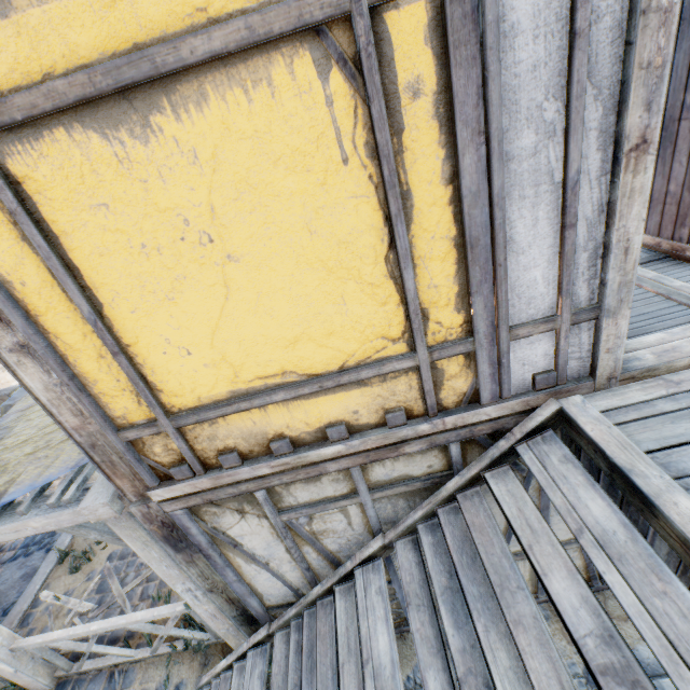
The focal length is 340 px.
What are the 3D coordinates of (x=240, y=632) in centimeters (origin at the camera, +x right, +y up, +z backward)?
(-124, -341, -410)

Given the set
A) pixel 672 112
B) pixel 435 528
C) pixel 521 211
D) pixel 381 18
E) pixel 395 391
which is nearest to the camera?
pixel 381 18

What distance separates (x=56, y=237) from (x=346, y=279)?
1.51 m

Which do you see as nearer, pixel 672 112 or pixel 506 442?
pixel 506 442

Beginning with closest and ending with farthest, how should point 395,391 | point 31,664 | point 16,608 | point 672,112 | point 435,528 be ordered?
point 395,391 → point 435,528 → point 672,112 → point 31,664 → point 16,608

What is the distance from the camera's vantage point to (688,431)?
6.44 feet

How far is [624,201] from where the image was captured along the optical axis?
1808 mm

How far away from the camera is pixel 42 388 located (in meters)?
2.18

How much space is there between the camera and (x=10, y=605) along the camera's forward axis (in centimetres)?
567

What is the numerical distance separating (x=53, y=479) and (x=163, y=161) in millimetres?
2989

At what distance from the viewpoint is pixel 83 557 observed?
19.3 ft

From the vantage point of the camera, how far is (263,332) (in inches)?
82.7

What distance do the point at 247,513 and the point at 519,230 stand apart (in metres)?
2.85

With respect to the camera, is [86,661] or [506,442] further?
[86,661]

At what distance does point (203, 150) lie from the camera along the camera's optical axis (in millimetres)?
1621

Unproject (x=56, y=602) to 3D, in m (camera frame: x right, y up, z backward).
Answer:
(-4.57, -4.08, -5.47)

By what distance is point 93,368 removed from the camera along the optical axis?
213 cm

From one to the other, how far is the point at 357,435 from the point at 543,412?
51.2 inches

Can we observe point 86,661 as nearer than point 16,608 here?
Yes

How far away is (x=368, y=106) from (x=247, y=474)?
246cm

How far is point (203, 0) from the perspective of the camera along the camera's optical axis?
138 cm

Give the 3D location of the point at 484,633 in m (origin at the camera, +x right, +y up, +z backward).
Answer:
(0.81, -1.66, -1.99)

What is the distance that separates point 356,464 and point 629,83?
103 inches
